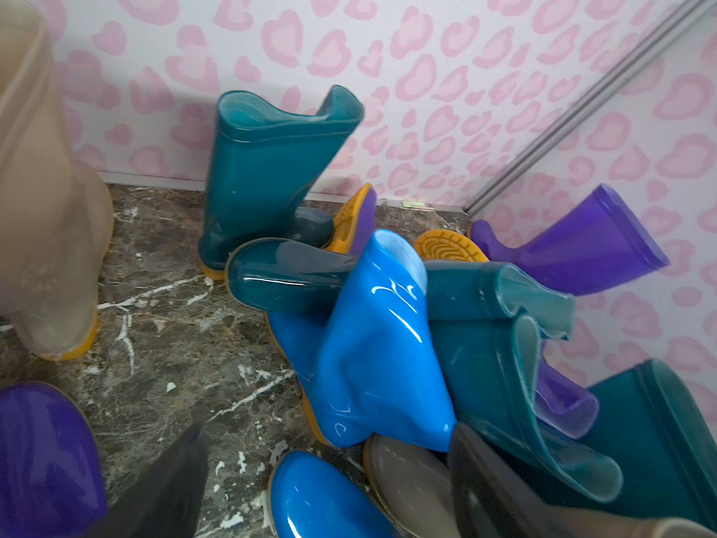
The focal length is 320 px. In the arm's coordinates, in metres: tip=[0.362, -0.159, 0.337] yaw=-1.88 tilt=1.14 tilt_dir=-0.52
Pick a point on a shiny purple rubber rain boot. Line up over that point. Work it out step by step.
Shiny purple rubber rain boot: pixel (31, 472)
Where the gripper would land: (196, 487)
Offset right in the image ~ -0.136 m
Offset up in the image ~ 0.006 m
Image right, in the arm's axes = (cos(yaw), sin(yaw)) = (cos(-1.88), sin(-1.88)) = (-0.304, -0.953)
Image up, in the arm's axes = (-sin(yaw), cos(yaw)) = (0.953, -0.304)
Move = offset right * image right + offset up * image up = -0.136 * (-0.304, -0.953) + 0.006 * (0.953, -0.304) = (0.047, 0.128) m
Goal = tip + move = (0.362, -0.159) + (0.047, 0.128) = (0.409, -0.031) m
Length of the move = sqrt(0.047**2 + 0.128**2) = 0.136 m
Lined up to begin with (within 0.02 m)? 0.136 >= 0.02, so no
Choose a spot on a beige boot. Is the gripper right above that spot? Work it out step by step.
Beige boot: pixel (0, 216)
Where the gripper would land: (196, 487)
Offset right in the image ~ -0.148 m
Offset up in the image ~ 0.100 m
Image right, in the arm's axes = (cos(yaw), sin(yaw)) = (cos(-1.88), sin(-1.88)) = (-0.304, -0.953)
Image up, in the arm's axes = (-sin(yaw), cos(yaw)) = (0.953, -0.304)
Move = offset right * image right + offset up * image up = -0.148 * (-0.304, -0.953) + 0.100 * (0.953, -0.304) = (0.140, 0.111) m
Goal = tip + move = (0.362, -0.159) + (0.140, 0.111) = (0.502, -0.048) m
Length of the move = sqrt(0.140**2 + 0.111**2) = 0.179 m
Lined up (within 0.02 m)? 0.179 >= 0.02, so no
